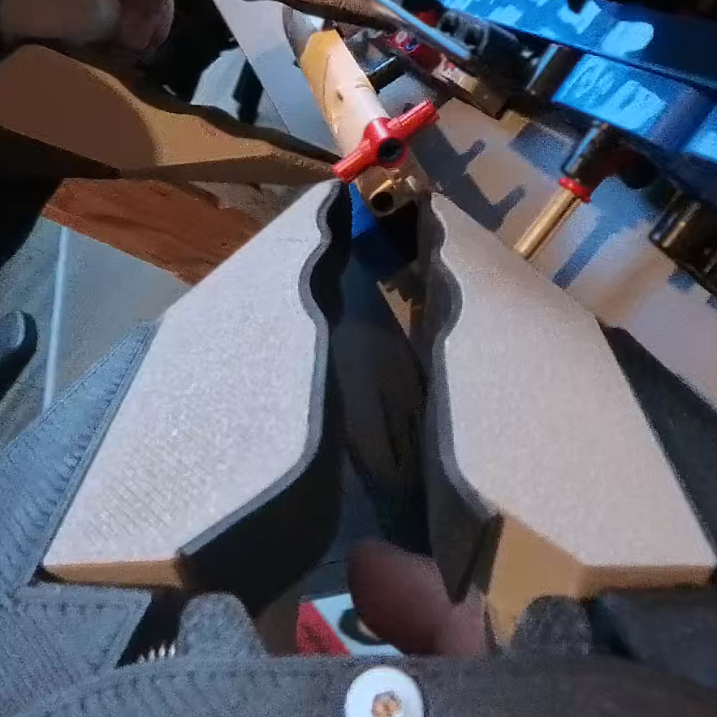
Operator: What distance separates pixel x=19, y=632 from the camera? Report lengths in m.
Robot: 0.064 m.
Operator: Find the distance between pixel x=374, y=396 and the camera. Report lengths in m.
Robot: Roughly 0.166 m from the viewpoint.
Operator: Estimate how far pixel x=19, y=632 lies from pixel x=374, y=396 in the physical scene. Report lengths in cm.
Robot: Approximately 10.9 cm.
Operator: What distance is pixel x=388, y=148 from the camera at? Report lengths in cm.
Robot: Pixel x=388, y=148 sits about 13.4 cm away.
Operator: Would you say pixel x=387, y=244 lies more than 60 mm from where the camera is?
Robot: yes
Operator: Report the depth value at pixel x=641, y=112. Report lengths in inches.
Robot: About 3.1 in.
